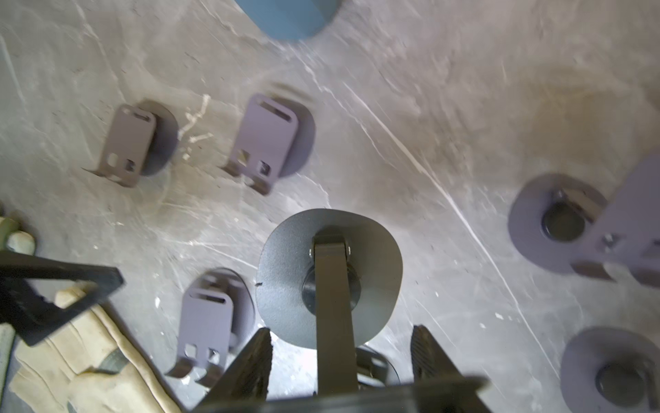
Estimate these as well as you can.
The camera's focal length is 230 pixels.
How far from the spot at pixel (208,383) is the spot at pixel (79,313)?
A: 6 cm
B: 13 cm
B: 13 cm
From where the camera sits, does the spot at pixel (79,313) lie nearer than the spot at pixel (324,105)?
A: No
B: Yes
B: Yes
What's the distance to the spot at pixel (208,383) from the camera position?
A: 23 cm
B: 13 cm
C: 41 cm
A: 23 cm
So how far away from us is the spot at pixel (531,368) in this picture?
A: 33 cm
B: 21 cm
B: 21 cm
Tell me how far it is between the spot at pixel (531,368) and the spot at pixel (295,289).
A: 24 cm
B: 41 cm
A: 24 cm
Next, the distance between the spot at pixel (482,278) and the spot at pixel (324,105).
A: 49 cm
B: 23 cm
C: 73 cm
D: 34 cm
B: 23 cm
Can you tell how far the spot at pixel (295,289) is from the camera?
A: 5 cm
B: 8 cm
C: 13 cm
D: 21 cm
C: 13 cm
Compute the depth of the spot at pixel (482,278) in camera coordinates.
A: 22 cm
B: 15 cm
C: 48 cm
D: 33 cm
A: 22 cm
